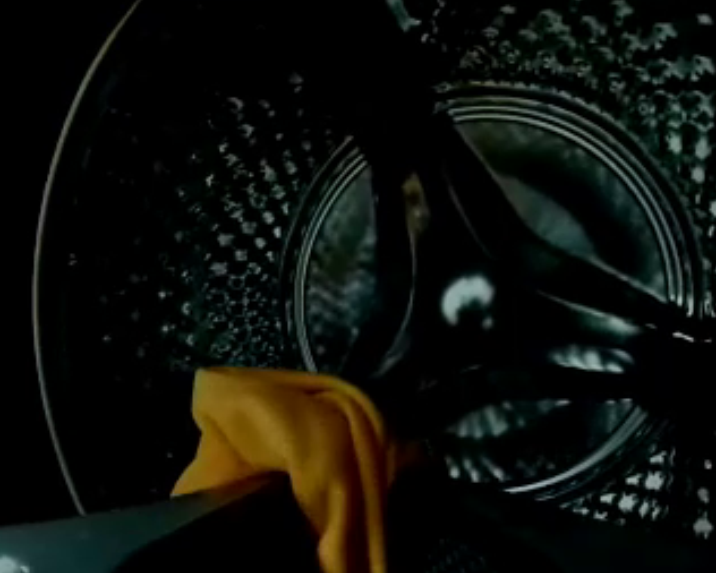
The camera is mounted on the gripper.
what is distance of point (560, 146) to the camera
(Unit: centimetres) That's 35.4 centimetres.
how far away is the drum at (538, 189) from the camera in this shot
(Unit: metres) The drum at (538, 189) sits about 0.363 metres away.
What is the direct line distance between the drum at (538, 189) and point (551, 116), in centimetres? Looks like 9.0 centimetres.
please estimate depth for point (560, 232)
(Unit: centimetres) I'd estimate 35.0 centimetres.
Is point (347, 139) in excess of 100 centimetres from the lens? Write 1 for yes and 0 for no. 0
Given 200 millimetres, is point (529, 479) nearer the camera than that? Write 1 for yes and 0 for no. 0
